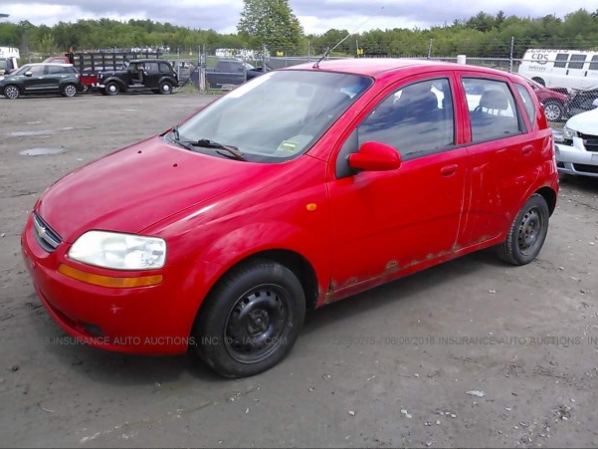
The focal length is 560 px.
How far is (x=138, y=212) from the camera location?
2862 millimetres

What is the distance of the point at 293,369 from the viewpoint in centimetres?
327

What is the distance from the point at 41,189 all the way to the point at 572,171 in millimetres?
7179

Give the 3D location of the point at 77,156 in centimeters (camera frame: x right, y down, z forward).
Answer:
(-366, -111, 920)

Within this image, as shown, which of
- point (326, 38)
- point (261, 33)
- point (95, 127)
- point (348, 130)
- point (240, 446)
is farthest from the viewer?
point (261, 33)

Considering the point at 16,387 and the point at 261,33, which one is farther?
the point at 261,33

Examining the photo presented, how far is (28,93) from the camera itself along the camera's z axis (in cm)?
2250

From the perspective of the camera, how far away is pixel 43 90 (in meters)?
22.8

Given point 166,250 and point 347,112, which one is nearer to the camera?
point 166,250

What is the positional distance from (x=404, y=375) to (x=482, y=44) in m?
29.0

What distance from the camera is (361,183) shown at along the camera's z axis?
134 inches

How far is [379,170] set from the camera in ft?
10.7

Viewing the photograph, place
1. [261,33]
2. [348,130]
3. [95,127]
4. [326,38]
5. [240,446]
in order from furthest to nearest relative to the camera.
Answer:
[261,33]
[326,38]
[95,127]
[348,130]
[240,446]

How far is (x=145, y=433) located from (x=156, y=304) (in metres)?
0.62

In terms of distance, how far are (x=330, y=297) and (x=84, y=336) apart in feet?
4.70

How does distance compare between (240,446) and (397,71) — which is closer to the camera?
(240,446)

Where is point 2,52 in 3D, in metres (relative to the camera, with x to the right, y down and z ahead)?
(-26.58, -15.43, 50.10)

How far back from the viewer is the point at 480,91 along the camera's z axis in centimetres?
433

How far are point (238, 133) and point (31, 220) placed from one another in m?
1.40

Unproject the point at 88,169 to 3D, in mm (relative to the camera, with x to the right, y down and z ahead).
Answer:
(-1370, -356, 3626)

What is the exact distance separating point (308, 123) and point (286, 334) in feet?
4.27

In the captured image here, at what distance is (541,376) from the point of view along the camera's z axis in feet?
10.8

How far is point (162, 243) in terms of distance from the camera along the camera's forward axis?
2.74 meters
